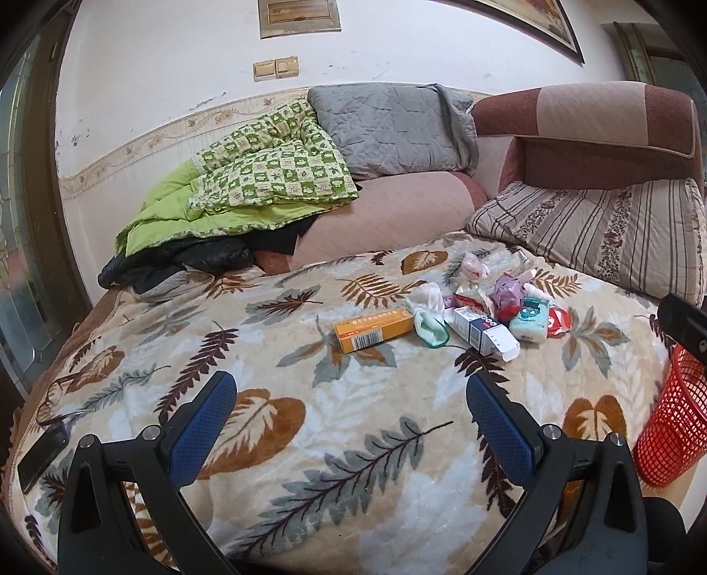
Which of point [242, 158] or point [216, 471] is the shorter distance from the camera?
Point [216, 471].
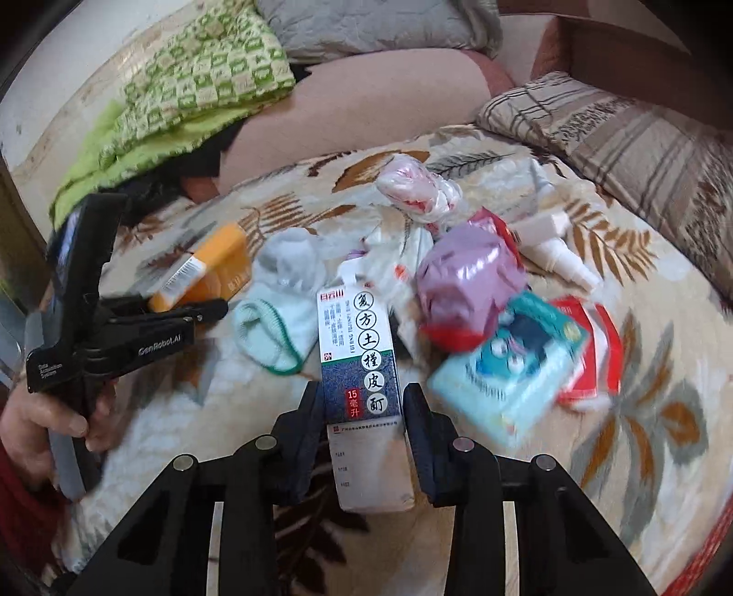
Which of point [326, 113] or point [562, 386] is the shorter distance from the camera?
Point [562, 386].
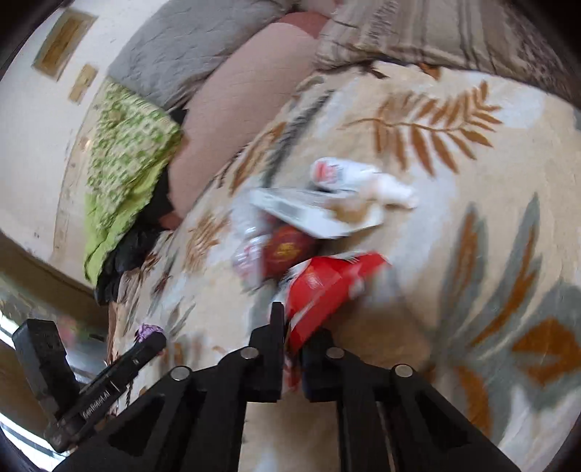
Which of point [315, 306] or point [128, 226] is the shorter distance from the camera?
Point [315, 306].
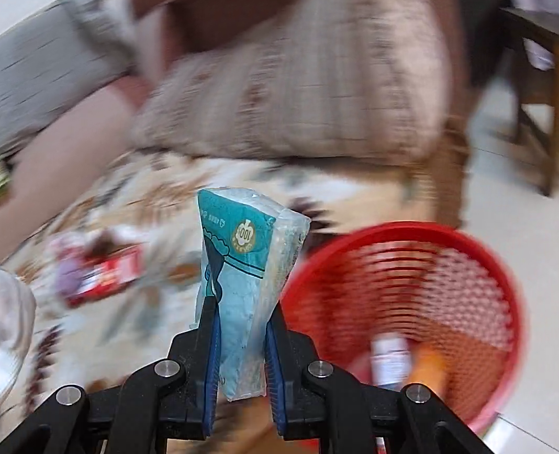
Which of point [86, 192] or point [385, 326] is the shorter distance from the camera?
Point [385, 326].
